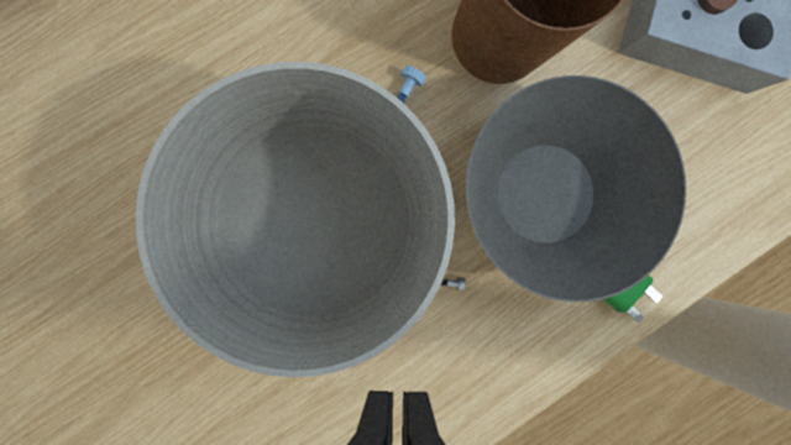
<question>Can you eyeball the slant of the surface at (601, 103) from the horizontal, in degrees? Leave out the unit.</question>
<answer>61</answer>
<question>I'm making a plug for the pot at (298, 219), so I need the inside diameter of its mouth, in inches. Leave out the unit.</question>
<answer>6.5</answer>
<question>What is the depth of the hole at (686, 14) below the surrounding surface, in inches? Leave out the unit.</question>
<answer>0.3</answer>
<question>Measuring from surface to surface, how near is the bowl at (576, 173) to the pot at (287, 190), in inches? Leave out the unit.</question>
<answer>0.9</answer>
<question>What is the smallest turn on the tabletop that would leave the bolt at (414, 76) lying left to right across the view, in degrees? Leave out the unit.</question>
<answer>62</answer>
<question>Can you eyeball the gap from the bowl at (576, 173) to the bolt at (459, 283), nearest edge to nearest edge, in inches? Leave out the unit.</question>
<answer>1.7</answer>
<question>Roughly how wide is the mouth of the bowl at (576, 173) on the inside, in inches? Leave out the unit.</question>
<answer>6.0</answer>
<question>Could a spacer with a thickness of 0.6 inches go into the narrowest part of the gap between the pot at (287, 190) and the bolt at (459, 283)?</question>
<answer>yes</answer>
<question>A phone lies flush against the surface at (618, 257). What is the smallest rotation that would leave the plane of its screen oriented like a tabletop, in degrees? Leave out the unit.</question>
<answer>59</answer>
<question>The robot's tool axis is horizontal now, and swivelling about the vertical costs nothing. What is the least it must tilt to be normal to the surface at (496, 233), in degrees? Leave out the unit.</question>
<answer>33</answer>
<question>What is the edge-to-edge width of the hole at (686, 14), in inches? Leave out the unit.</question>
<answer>0.3</answer>
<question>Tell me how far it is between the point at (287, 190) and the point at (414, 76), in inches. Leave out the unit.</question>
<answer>5.2</answer>
